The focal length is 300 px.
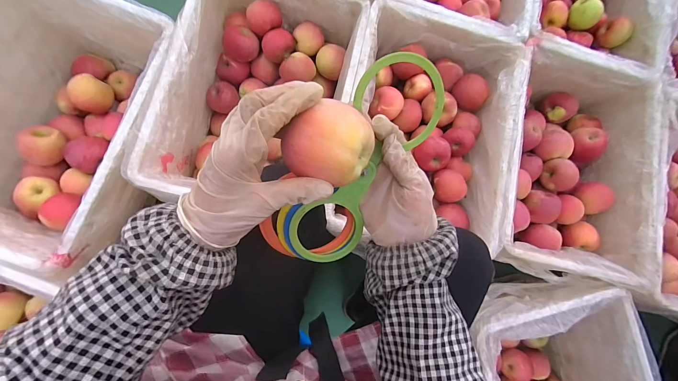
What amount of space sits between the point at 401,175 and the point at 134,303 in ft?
0.819

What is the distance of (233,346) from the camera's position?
345 millimetres

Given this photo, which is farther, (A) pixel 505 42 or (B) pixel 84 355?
(A) pixel 505 42

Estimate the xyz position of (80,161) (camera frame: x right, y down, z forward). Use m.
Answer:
(-0.543, -0.061, 0.632)

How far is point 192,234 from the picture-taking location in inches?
9.28

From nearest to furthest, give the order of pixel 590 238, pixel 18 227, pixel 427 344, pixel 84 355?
pixel 84 355, pixel 427 344, pixel 18 227, pixel 590 238

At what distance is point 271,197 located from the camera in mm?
238

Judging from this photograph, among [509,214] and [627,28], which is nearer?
[509,214]

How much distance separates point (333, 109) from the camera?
23.8cm

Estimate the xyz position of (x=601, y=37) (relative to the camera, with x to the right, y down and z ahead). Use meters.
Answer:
(0.697, -0.406, 0.800)

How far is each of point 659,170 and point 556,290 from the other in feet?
1.134

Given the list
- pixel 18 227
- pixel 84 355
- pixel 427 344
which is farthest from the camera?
pixel 18 227

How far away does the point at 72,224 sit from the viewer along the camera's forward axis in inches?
19.58

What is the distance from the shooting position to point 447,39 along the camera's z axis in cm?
68.1

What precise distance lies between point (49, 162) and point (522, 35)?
107.1 centimetres

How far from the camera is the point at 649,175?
0.660 metres

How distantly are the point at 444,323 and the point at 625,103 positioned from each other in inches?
32.88

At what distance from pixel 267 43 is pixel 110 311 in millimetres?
609

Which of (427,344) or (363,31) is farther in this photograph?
(363,31)

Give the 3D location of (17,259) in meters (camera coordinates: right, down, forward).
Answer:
(-0.515, 0.111, 0.483)

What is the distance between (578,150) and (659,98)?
0.183 metres

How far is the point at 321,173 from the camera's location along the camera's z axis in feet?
0.799

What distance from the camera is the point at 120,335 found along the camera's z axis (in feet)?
0.755
